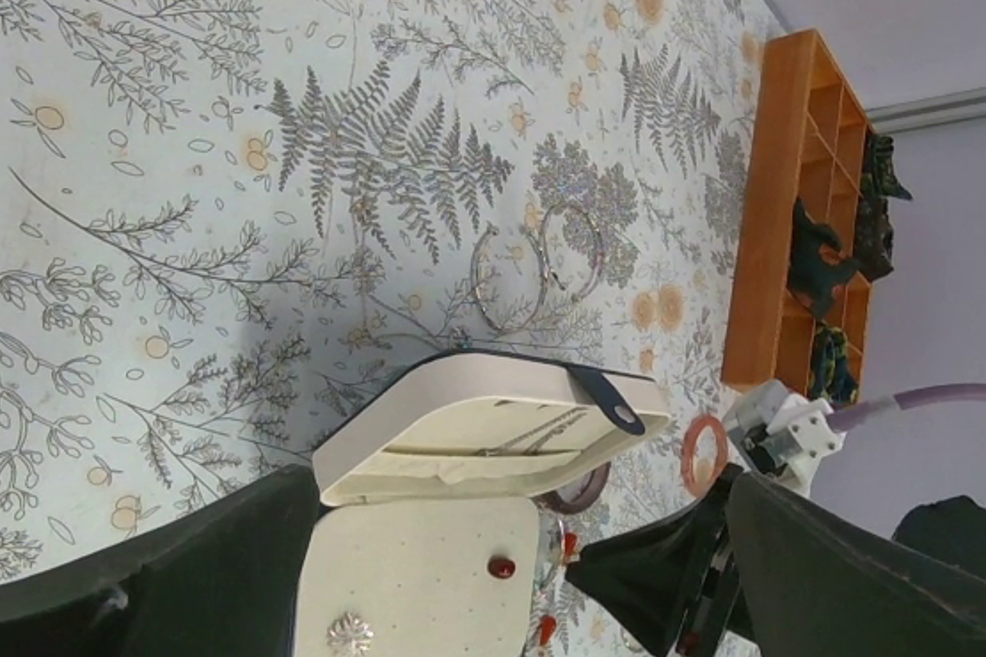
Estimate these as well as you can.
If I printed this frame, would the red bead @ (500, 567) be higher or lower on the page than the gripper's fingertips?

lower

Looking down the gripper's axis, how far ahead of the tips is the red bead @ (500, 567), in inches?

3.5 in

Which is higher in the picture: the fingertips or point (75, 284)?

point (75, 284)

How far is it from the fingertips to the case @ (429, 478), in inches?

7.9 in

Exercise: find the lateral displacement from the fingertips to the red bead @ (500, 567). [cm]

1.2 cm left

